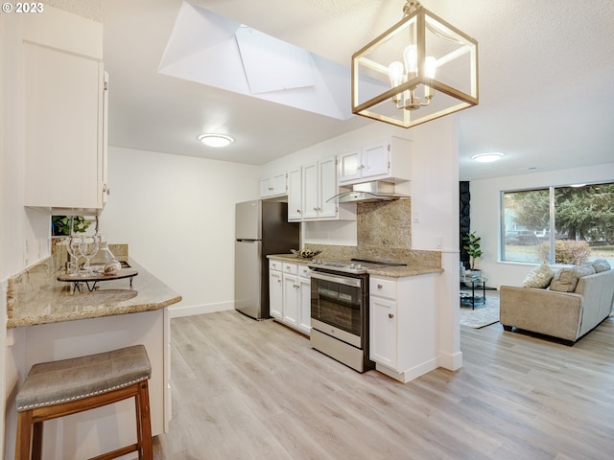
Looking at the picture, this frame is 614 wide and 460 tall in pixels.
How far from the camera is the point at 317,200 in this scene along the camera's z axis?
3.96m

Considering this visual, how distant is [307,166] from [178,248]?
2.29m

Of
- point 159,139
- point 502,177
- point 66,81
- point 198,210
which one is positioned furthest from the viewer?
point 502,177

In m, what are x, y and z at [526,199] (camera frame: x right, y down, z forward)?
(4.43, -0.61, 6.30)

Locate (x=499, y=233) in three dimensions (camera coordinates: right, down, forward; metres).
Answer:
(4.08, 0.07, 6.62)

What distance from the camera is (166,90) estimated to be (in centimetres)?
256

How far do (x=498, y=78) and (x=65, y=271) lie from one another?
3706 mm

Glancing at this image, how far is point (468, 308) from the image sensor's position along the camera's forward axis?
5.08m

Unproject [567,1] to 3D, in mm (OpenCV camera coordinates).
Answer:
(1288, -1132, 1543)

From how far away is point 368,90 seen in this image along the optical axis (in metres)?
2.63

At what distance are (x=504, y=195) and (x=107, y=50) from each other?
7157mm

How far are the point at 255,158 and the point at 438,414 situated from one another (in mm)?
4076

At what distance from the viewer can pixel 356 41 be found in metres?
1.87

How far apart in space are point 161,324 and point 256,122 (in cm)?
229

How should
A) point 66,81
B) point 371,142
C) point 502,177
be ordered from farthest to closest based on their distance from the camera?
point 502,177, point 371,142, point 66,81

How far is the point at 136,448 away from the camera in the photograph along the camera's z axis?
1.51 m

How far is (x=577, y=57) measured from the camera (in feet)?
6.72

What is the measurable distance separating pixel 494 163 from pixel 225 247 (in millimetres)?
4686

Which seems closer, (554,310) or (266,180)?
(554,310)

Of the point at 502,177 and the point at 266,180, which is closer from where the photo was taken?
the point at 266,180

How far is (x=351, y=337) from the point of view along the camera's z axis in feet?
9.48

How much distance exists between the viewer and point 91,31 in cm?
169
